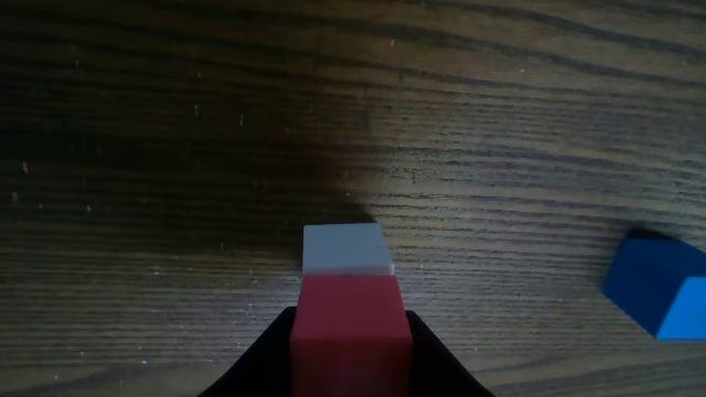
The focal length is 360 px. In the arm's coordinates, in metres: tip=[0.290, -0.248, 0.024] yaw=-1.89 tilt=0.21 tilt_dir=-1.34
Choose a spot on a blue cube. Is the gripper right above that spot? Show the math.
Blue cube: pixel (655, 282)
Where the gripper would land: (346, 331)
Error right in the picture: about 0.110 m
Error up in the picture: about -0.005 m, ignoring height (the point only appears above the landing spot because of the viewpoint)
Picture right, in the arm's axes = (cos(yaw), sin(yaw)) = (cos(-1.89), sin(-1.89)) = (-0.314, -0.949)
Picture up, in the arm's axes = (-sin(yaw), cos(yaw)) = (0.949, -0.314)
Move = error right * picture right + error up * picture up = 0.110 * (-0.314, -0.949) + (-0.005) * (0.949, -0.314) = (-0.039, -0.103) m
New position = tip + move = (0.290, -0.248) + (-0.039, -0.103) = (0.251, -0.351) m
Distance to move = sqrt((-0.039)^2 + (-0.103)^2) = 0.110 m
Lined up (within 0.02 m)? 0.110 >= 0.02, so no
